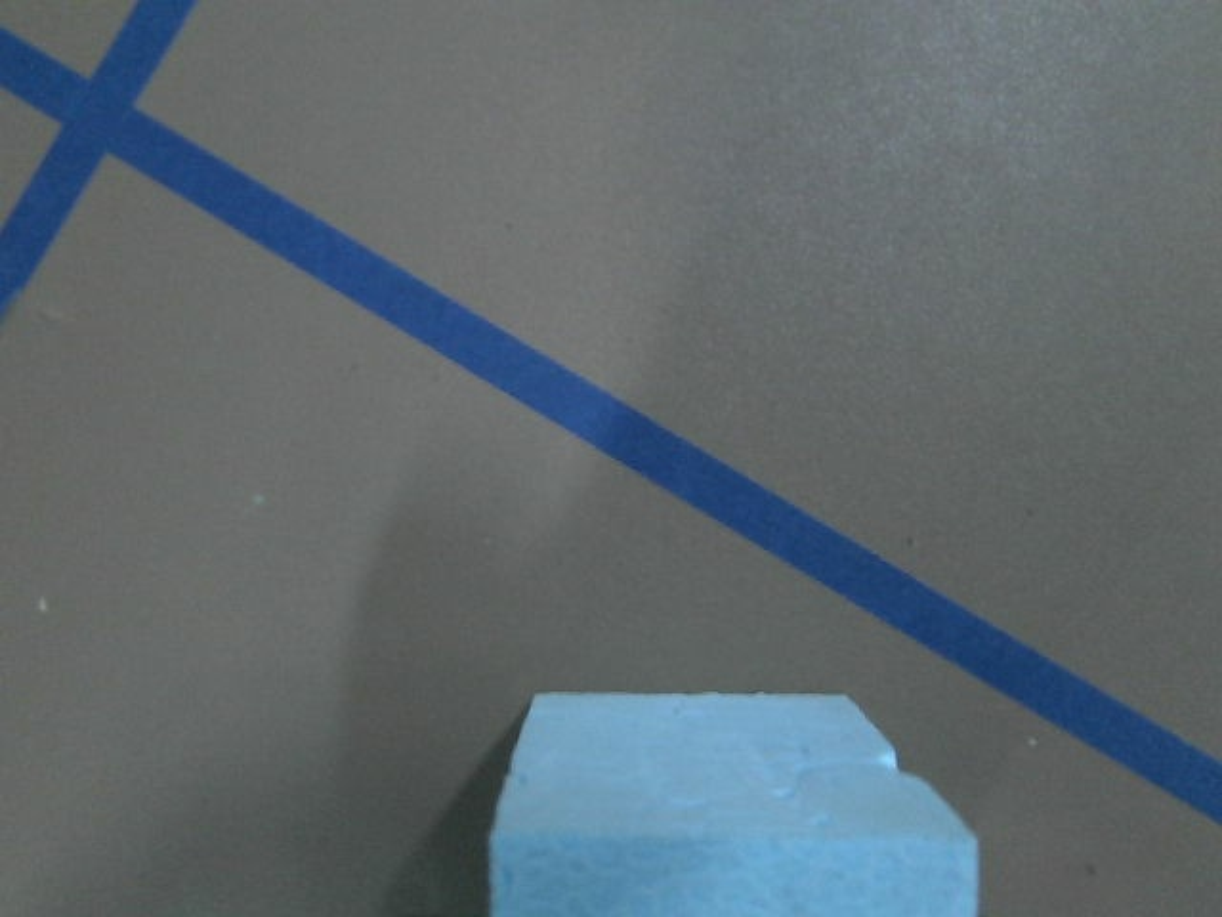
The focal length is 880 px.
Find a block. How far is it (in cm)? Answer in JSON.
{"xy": [646, 803], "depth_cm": 11.6}
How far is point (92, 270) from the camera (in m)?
0.165
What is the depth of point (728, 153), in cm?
16.1
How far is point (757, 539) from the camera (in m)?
0.163
